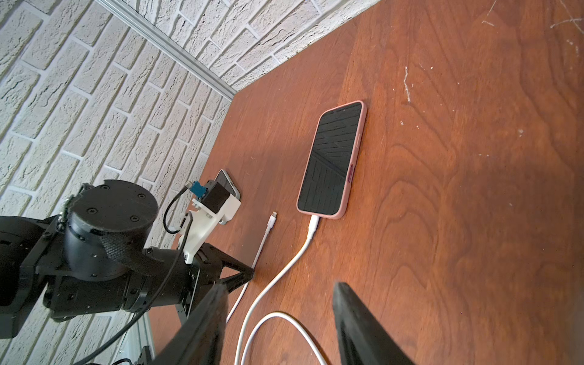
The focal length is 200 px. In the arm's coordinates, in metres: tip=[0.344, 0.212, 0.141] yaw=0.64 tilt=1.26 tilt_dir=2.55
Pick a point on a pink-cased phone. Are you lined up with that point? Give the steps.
Pink-cased phone: at (339, 213)
Going straight down, the gripper lands at: (394, 318)
Offset right in the image ≈ -0.028 m
Offset up in the image ≈ 0.095 m
Image right, in the arm's axes = (cos(yaw), sin(yaw)) = (cos(0.64), sin(0.64)) = (0.802, 0.597)
Image up, in the arm's axes = (-sin(yaw), cos(yaw)) = (-0.597, 0.802)
Move = offset right × image right + offset up × image up = -0.028 × (0.802, 0.597) + 0.095 × (-0.597, 0.802) = (-0.079, 0.059) m
Goal = tip + move = (0.344, 0.212) + (-0.079, 0.059) = (0.265, 0.271) m
Length of the move = √((-0.079)² + 0.059²) = 0.099 m
Lined up (within 0.02 m)? 0.099 ≥ 0.02, so no
